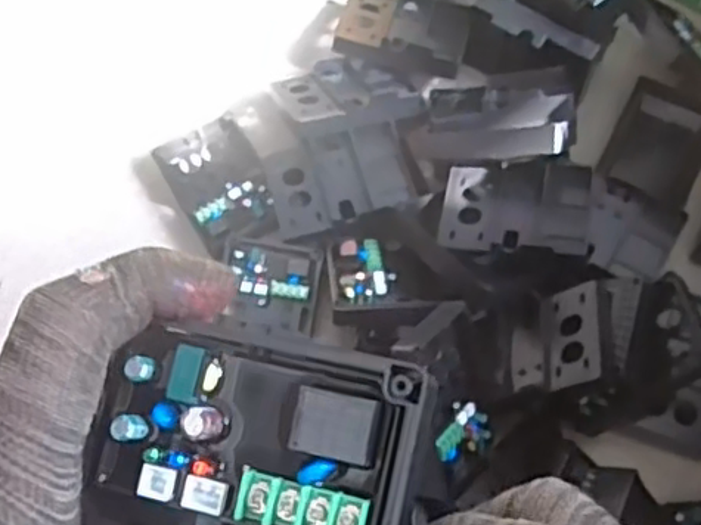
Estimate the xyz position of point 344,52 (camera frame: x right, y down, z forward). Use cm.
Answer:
(-0.6, -19.9, 81.7)

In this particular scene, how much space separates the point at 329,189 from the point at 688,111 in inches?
13.55

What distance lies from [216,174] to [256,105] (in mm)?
88

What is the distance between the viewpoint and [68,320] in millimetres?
195

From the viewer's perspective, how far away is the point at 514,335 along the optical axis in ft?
2.277

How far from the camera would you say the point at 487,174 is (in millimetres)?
740

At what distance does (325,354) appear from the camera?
2.390 feet

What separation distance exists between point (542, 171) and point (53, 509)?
59.3 centimetres

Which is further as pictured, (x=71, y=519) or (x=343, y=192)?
(x=343, y=192)

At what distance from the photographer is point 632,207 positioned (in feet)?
2.426

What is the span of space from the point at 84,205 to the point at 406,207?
1.000 feet

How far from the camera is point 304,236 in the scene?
0.750 meters

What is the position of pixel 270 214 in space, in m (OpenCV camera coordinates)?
(-0.071, -0.043, 0.763)

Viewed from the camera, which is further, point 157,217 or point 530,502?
point 157,217

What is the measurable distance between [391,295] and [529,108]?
0.197m

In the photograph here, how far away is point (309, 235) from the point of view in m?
0.749

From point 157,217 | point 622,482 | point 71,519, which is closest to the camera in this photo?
point 71,519

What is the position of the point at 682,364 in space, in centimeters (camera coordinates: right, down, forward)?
(25.2, 7.8, 64.3)

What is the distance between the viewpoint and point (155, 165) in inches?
31.83

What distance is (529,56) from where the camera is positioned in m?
0.791

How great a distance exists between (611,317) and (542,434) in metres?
0.105

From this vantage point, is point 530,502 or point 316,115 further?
point 316,115

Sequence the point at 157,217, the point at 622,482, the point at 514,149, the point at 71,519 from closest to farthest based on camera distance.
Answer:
1. the point at 71,519
2. the point at 622,482
3. the point at 514,149
4. the point at 157,217
